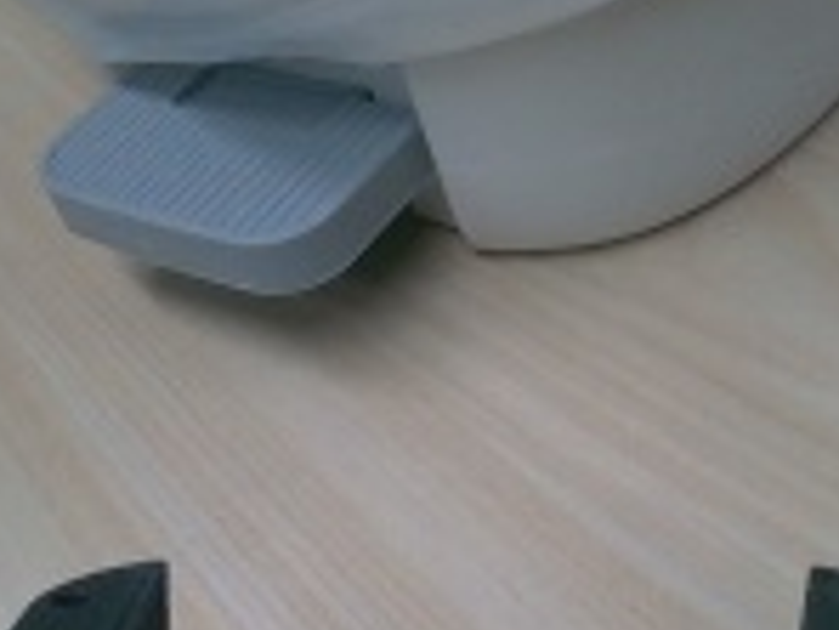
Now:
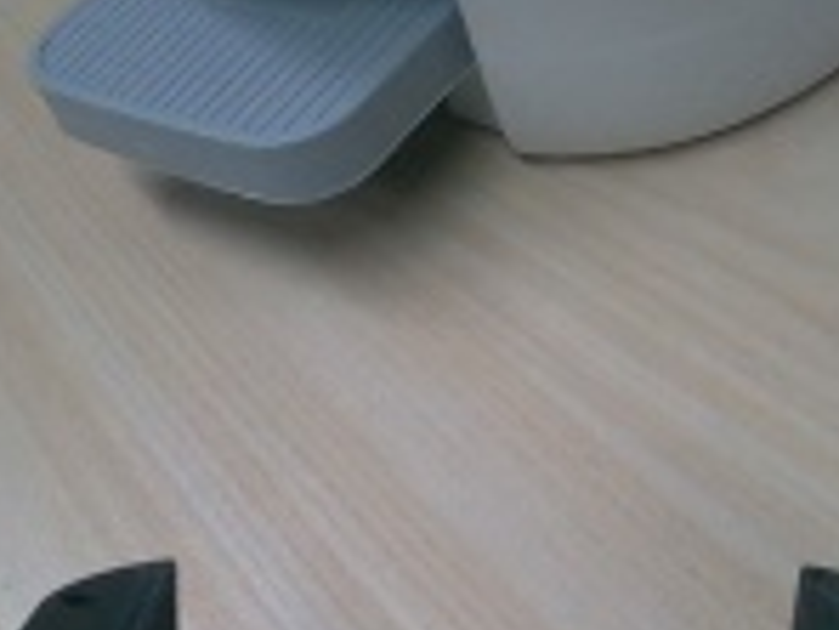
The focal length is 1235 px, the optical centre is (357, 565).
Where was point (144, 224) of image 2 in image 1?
[139, 311]
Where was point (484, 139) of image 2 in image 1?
[443, 236]
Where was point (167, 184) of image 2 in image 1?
[157, 276]
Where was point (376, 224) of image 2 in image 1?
[349, 311]
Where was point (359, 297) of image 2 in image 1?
[336, 375]
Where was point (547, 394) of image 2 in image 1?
[503, 458]
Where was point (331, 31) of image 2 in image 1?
[310, 145]
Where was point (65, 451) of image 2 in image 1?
[71, 513]
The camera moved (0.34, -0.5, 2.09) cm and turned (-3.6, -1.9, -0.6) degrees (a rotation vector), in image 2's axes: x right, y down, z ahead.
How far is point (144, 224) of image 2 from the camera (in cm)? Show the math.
In image 1: (139, 311)
Lens distortion: small
Corrected for the turn = (139, 311) rotated by (3.6, 1.9, 0.6) degrees = (181, 228)
Disparity in x = 181 − 144 = 37 px
Pixels from centre = 181 − 357 = -176 px
Depth = (focal length × move right − pixels from centre × move ahead) / disparity = (1235 × 0.34 − (-176) × 2.09) / 37 = (419.9 − (-367.84)) / 37 = 787.74 / 37 = 21.3 cm
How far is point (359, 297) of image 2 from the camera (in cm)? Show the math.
In image 1: (336, 375)
Lens distortion: small
Corrected for the turn = (336, 375) rotated by (3.6, 1.9, 0.6) degrees = (379, 295)
Disparity in x = 379 − 359 = 20 px
Pixels from centre = 379 − 357 = 22 px
Depth = (focal length × move right − pixels from centre × move ahead) / disparity = (1235 × 0.34 − 22 × 2.09) / 20 = (419.9 − 45.98) / 20 = 373.92 / 20 = 18.7 cm
